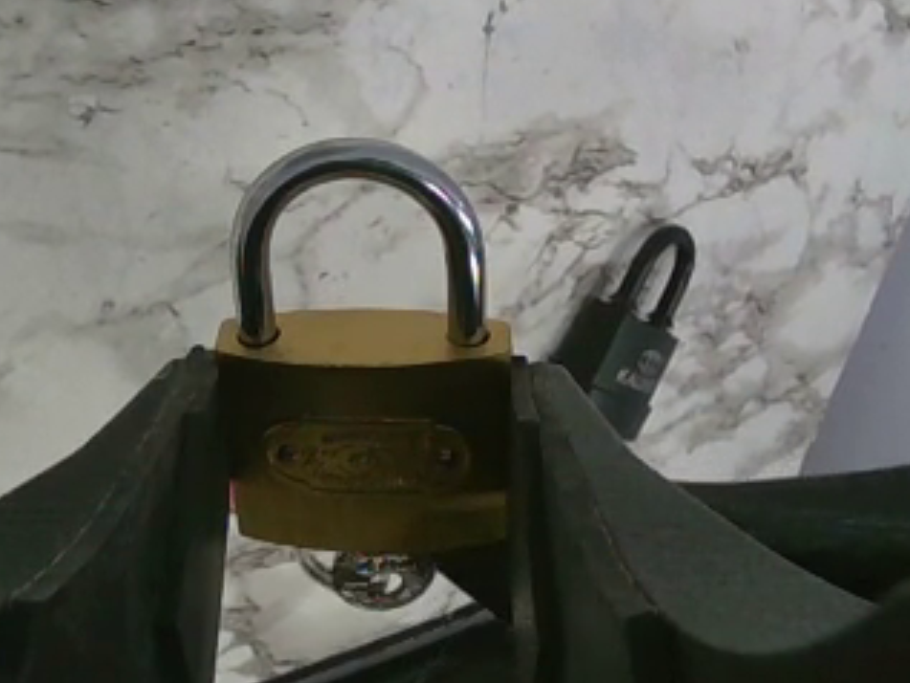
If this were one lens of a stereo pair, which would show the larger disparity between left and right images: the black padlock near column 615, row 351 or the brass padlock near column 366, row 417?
The brass padlock
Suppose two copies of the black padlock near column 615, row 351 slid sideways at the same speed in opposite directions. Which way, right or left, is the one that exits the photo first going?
Right
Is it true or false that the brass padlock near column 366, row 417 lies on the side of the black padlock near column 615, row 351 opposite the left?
False
